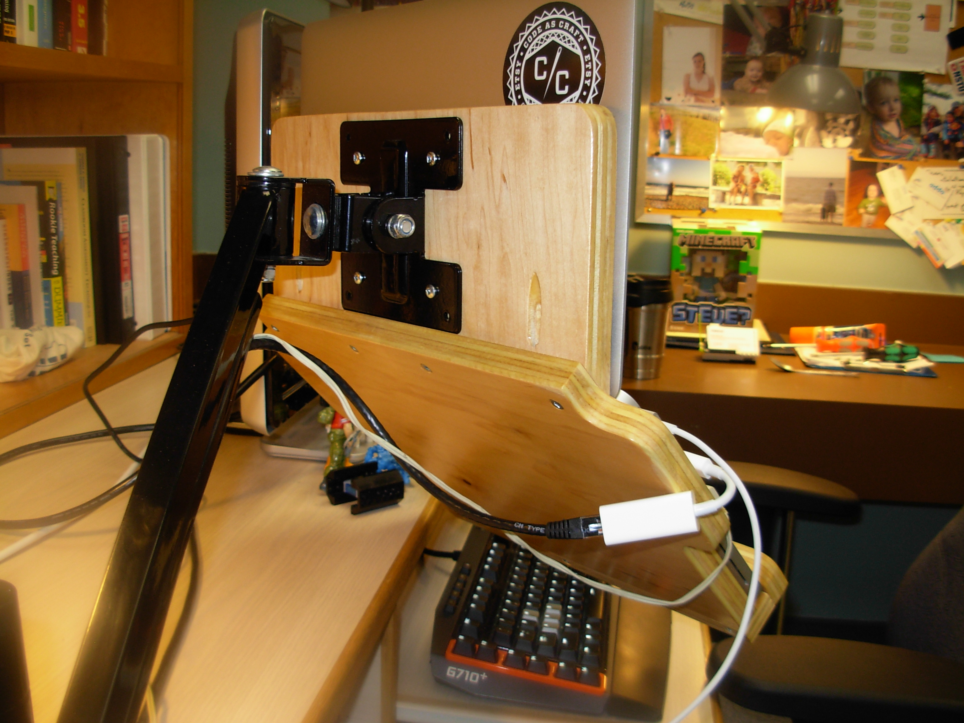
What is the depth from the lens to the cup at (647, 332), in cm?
175.6
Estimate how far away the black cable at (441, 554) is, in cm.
107.8
